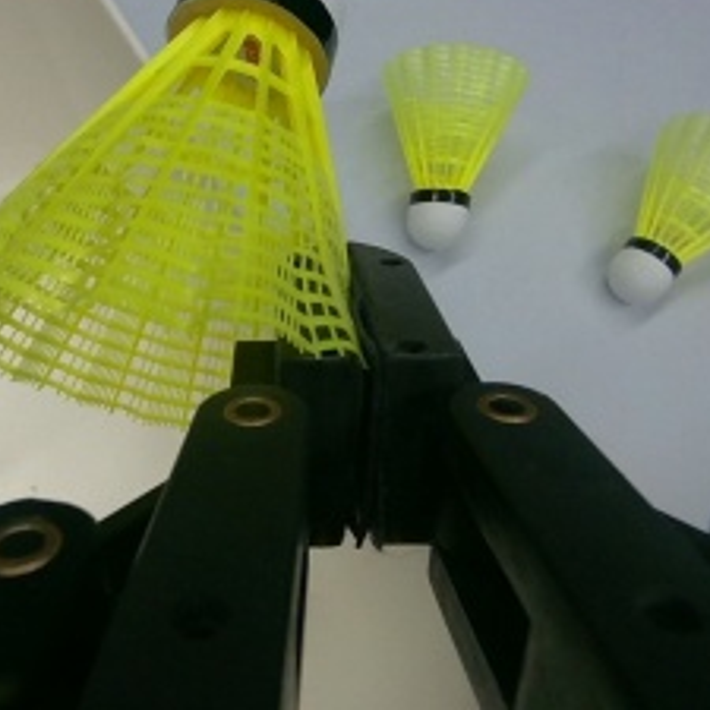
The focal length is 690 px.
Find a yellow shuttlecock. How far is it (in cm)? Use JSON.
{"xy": [455, 83], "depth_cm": 28.5}
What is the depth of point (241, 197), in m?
0.102
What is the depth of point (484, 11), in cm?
36.5
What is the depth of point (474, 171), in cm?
30.0
